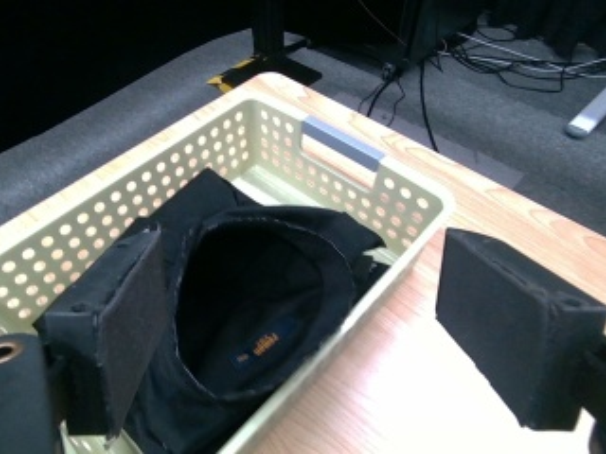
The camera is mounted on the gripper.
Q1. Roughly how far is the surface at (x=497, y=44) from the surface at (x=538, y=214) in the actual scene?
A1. About 177.0 centimetres

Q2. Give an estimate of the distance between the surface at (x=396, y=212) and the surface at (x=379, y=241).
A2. About 7.2 centimetres

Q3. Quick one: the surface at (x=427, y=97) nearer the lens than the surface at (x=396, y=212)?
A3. No

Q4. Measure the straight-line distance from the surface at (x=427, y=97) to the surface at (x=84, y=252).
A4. About 155.8 centimetres

